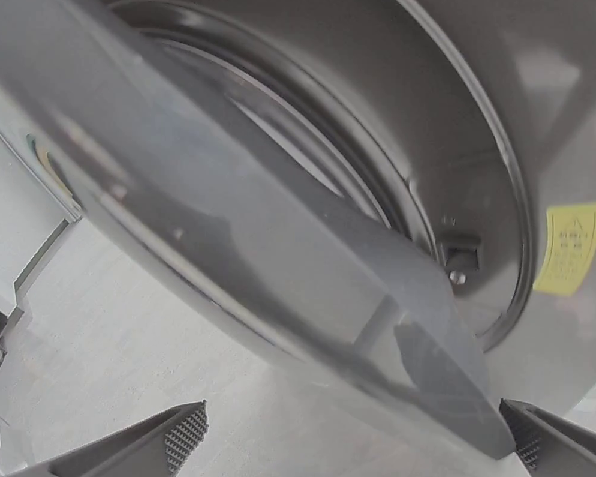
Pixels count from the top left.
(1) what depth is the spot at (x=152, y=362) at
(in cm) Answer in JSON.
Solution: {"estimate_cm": 94.3}
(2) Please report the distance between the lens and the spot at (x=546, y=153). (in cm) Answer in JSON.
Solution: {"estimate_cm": 7.4}
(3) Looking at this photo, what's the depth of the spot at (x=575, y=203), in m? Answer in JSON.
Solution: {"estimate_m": 0.079}
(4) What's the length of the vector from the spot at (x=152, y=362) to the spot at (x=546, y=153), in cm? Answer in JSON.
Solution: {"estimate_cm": 111.4}
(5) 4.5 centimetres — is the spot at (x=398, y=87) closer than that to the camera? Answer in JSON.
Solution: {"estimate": false}
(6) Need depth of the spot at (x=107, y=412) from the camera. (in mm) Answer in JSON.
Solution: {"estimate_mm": 891}
